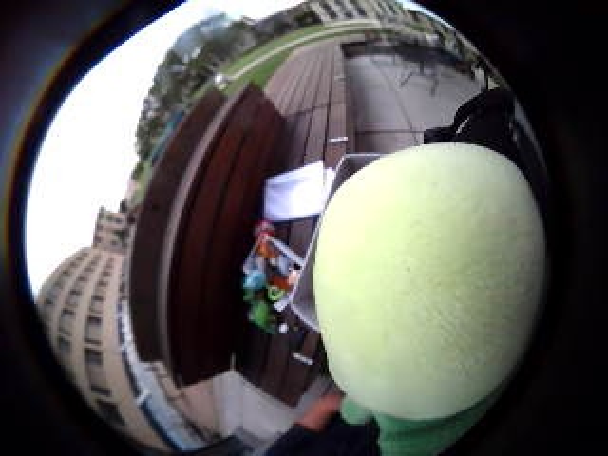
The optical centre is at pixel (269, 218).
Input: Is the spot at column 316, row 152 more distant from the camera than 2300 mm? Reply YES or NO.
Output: NO.
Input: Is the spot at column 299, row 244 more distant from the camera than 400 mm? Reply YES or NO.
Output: YES.
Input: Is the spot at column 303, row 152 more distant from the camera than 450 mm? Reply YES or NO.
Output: YES.
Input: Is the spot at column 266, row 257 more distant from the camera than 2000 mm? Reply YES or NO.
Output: NO.
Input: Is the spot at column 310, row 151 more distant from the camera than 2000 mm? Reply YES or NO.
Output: NO.
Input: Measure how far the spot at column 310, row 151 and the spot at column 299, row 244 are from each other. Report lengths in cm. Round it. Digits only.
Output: 67
